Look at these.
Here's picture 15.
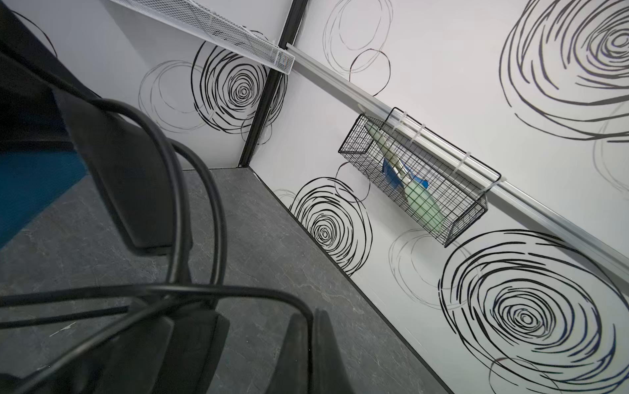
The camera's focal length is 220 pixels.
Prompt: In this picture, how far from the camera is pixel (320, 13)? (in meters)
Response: Pixel (320, 13) sits about 0.664 metres away.

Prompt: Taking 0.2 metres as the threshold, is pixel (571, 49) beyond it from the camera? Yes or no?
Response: Yes.

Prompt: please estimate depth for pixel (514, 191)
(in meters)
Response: Approximately 0.437 metres.

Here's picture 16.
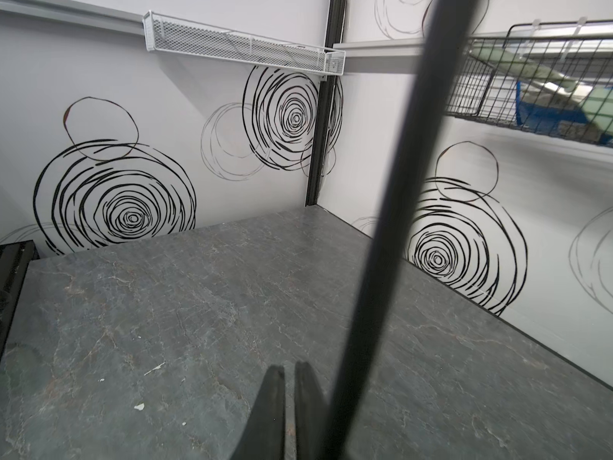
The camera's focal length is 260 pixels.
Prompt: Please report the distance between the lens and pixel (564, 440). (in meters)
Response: The camera is 0.335 metres from pixel (564, 440).

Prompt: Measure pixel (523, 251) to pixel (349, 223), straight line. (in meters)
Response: I get 0.414 metres.

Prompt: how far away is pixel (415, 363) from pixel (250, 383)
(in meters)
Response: I'd say 0.240 metres.

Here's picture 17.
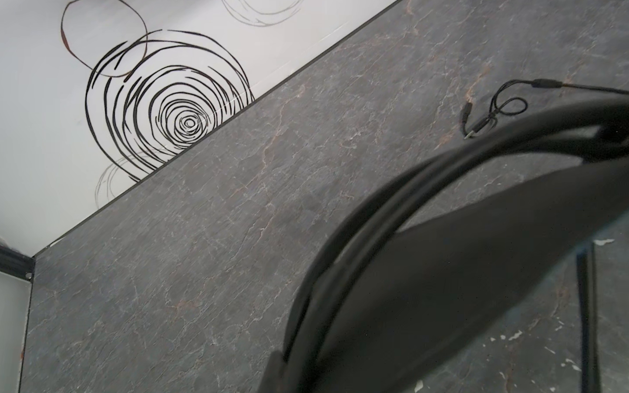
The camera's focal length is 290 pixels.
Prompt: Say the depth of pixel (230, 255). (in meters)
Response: It's about 0.413 metres away.

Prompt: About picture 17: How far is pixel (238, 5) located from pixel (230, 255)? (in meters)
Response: Best guess: 0.419 metres.

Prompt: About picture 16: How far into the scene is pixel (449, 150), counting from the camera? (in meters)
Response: About 0.575 metres.

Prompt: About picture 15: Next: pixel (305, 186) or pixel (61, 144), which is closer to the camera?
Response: Pixel (61, 144) sits closer.

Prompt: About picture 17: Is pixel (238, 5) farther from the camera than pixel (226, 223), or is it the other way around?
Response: I think pixel (238, 5).

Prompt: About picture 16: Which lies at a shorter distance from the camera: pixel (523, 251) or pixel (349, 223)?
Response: Going with pixel (523, 251).

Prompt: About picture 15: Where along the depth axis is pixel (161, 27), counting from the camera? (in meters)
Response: 0.489 metres, roughly.

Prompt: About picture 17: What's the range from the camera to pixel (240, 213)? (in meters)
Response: I'd say 0.449 metres.

